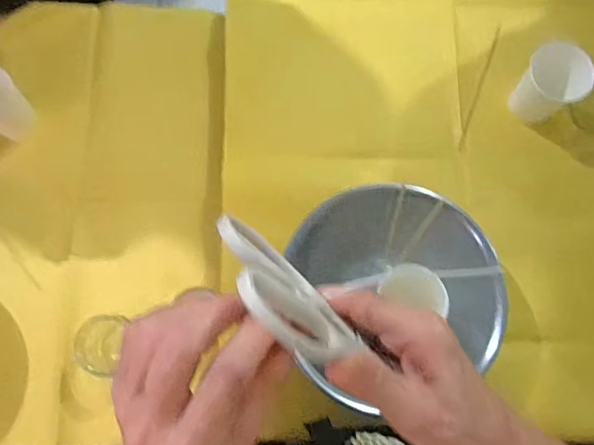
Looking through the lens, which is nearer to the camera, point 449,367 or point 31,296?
point 449,367

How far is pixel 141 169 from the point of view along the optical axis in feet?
2.29

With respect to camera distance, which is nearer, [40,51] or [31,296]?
[31,296]

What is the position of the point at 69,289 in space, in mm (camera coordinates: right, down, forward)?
(-296, 88, 659)

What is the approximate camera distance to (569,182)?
64.7 cm

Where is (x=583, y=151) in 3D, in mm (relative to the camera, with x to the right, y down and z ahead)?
(363, -90, 644)

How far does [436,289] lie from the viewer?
526 millimetres

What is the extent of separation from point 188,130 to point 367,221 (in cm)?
29.5

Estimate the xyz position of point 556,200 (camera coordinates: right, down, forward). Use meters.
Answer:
(0.335, -0.029, 0.656)

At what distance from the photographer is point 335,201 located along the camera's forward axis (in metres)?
0.54

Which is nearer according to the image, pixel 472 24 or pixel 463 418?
pixel 463 418

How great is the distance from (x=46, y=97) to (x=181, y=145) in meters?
0.20

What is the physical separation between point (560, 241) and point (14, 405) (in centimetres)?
72.2

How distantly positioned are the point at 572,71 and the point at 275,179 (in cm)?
38.5

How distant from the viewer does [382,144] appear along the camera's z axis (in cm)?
64.3

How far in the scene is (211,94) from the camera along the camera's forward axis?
71.2 cm

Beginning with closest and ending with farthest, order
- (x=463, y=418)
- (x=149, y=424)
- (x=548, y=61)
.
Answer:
(x=149, y=424) < (x=463, y=418) < (x=548, y=61)

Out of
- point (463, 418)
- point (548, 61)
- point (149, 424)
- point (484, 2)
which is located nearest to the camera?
point (149, 424)

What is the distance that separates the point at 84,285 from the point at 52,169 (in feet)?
0.55

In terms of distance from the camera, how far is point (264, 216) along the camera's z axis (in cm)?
64.0

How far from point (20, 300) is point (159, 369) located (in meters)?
0.53

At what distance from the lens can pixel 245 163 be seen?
2.089 ft

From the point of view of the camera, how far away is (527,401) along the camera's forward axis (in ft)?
1.96
